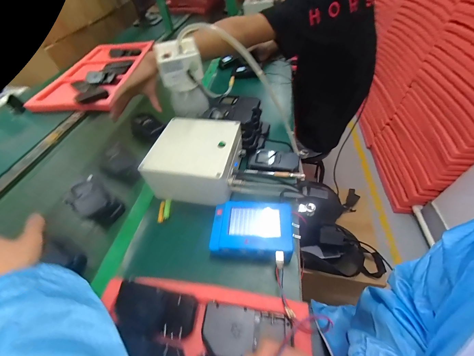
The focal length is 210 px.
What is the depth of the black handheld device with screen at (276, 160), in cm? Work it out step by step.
Opposite edges: (249, 158), (299, 163)
Real size: about 11.9 cm
Apparent size = sqrt((299 - 249)^2 + (163 - 158)^2) = 50 px
Distance from the camera = focal length * real size / apparent size = 210 * 11.9 / 50 = 50.0 cm
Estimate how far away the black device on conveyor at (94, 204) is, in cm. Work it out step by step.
Opposite edges: (73, 185), (115, 222)
Real size: about 11.5 cm
Apparent size = sqrt((115 - 73)^2 + (222 - 185)^2) = 56 px
Distance from the camera = focal length * real size / apparent size = 210 * 11.5 / 56 = 43.1 cm
